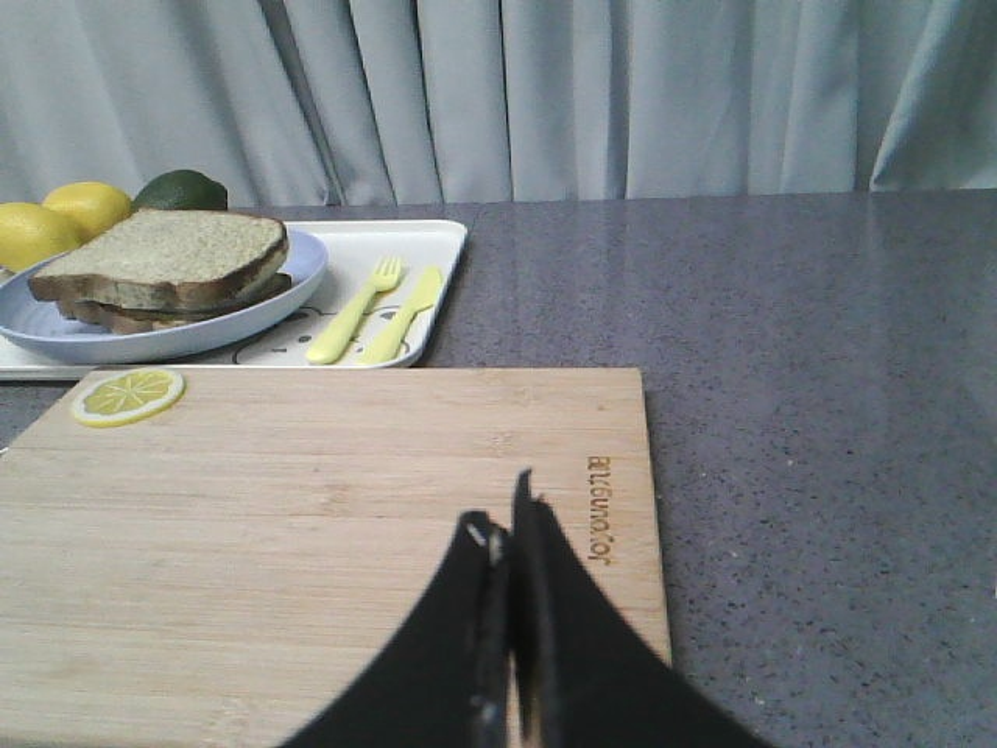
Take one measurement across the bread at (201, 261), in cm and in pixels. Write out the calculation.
Real span ≈ 15.0 cm
Opposite edges: (59, 258), (281, 264)
Span in pixels = √((281 − 59)² + (264 − 258)²) = 222 px
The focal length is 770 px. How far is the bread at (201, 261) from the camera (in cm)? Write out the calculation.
Distance from the camera = focal length × real span / span in pixels = 770 × 15.0 / 222 = 52.0 cm
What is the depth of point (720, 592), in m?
0.308
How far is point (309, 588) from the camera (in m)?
0.302
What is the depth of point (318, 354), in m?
0.487
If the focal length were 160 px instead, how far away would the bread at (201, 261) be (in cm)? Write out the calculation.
Distance from the camera = focal length × real span / span in pixels = 160 × 15.0 / 222 = 10.8 cm
